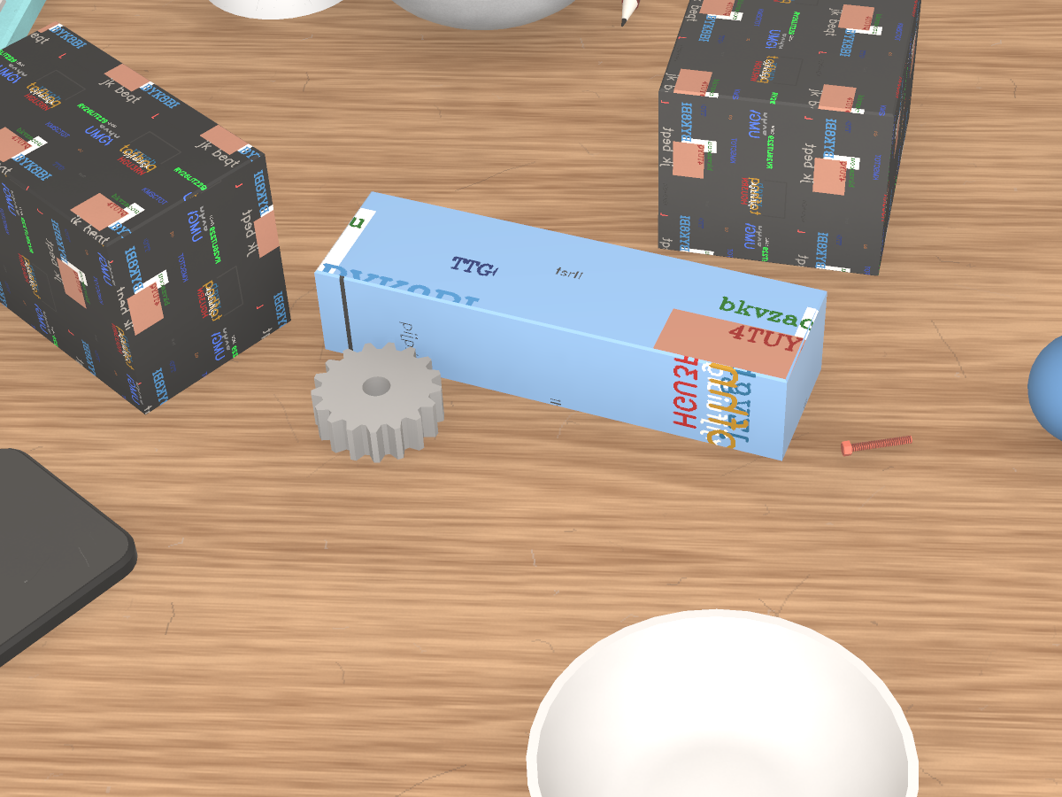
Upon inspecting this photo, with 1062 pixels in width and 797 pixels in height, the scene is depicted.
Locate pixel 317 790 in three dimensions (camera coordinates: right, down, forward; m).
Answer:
(-0.064, 0.118, 0.631)

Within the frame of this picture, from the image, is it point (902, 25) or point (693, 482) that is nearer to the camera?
point (693, 482)

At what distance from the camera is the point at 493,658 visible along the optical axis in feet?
2.181

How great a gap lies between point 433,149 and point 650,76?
0.333 ft

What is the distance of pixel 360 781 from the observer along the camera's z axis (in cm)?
63.2

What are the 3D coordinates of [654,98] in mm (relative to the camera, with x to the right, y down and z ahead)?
(52, -125, 877)

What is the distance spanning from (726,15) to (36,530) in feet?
1.033

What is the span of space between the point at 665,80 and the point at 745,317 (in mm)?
99

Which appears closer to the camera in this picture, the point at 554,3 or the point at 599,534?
the point at 599,534

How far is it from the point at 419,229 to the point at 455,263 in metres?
0.024

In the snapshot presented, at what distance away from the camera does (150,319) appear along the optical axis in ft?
2.388

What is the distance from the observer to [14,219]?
0.742m

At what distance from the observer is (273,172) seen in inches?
33.49

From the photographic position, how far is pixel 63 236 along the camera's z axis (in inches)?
28.26

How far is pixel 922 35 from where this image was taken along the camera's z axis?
90.2 cm

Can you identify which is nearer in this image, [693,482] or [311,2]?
[693,482]

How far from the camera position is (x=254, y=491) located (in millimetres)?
722
